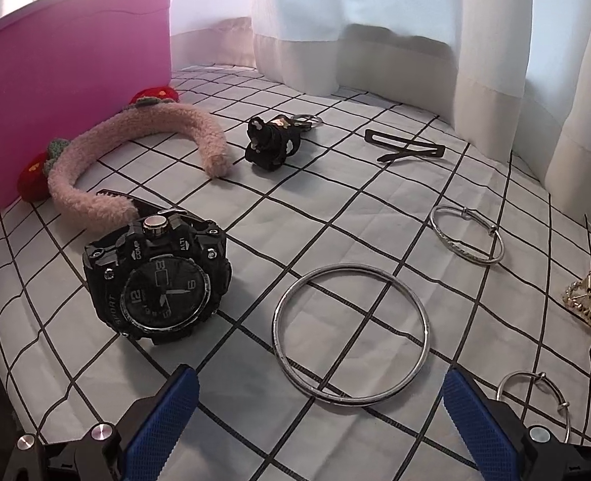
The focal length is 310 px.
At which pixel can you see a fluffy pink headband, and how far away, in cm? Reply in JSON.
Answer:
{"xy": [98, 135], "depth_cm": 23.6}

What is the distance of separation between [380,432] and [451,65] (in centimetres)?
34.4

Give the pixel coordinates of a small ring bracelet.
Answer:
[534, 398]

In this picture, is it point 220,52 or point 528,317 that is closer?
point 528,317

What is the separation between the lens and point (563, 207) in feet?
0.660

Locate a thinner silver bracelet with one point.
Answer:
(468, 235)

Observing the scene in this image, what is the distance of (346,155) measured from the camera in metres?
0.237

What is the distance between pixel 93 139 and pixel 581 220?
456 mm

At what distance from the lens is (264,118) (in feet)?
0.935

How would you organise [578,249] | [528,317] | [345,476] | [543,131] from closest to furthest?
1. [345,476]
2. [528,317]
3. [578,249]
4. [543,131]

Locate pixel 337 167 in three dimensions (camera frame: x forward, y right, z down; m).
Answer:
(0.224, 0.030, -0.054)

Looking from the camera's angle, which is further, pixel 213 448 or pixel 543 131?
pixel 543 131

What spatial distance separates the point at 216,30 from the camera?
414 millimetres

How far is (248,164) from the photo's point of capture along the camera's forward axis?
0.228 metres

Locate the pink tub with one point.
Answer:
[53,74]

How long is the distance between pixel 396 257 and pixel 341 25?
29.1 cm

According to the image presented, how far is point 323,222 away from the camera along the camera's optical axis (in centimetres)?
18.2

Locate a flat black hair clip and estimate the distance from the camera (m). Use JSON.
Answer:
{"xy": [405, 147], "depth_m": 0.251}

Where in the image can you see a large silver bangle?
[352, 335]

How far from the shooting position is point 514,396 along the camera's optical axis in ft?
0.349

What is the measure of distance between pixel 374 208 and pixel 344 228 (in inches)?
1.12

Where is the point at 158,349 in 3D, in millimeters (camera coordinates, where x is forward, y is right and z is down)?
(128, -65, 48)

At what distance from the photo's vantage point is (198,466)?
0.093m
